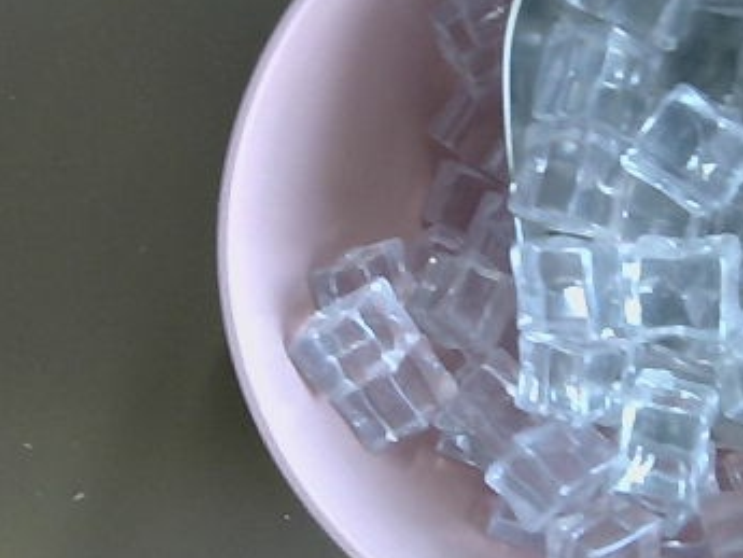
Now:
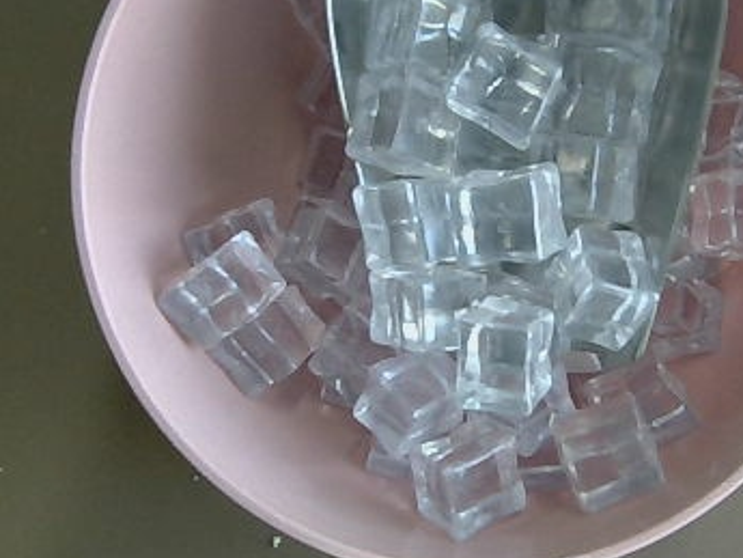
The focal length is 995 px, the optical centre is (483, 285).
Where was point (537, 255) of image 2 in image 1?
[716, 334]
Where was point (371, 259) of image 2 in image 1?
[524, 321]
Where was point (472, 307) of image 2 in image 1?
[628, 378]
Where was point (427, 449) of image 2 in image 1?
[564, 524]
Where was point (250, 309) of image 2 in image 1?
[385, 361]
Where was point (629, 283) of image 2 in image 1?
out of view
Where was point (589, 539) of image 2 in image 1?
out of view
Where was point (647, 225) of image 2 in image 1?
out of view
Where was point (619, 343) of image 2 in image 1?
out of view
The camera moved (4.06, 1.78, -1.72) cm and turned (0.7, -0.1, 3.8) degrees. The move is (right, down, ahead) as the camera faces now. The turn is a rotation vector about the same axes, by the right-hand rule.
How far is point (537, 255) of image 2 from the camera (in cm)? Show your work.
In image 1: (716, 334)
Lens distortion: small
Corrected for the turn = (716, 334) rotated by (-0.7, 0.1, -3.8) degrees = (721, 331)
Disparity in x = 721 − 537 = 184 px
Pixels from centre = 721 − 483 = 238 px
Depth = (focal length × move right − pixels from centre × move ahead) / disparity = (995 × 4.06 − 238 × (-1.72)) / 184 = (4039.7 − (-409.36)) / 184 = 4449.06 / 184 = 24.2 cm
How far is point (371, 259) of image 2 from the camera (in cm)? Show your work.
In image 1: (524, 321)
Lens distortion: small
Corrected for the turn = (524, 321) rotated by (-0.7, 0.1, -3.8) degrees = (528, 330)
Disparity in x = 528 − 371 = 157 px
Pixels from centre = 528 − 483 = 45 px
Depth = (focal length × move right − pixels from centre × move ahead) / disparity = (995 × 4.06 − 45 × (-1.72)) / 157 = (4039.7 − (-77.4)) / 157 = 4117.1 / 157 = 26.2 cm
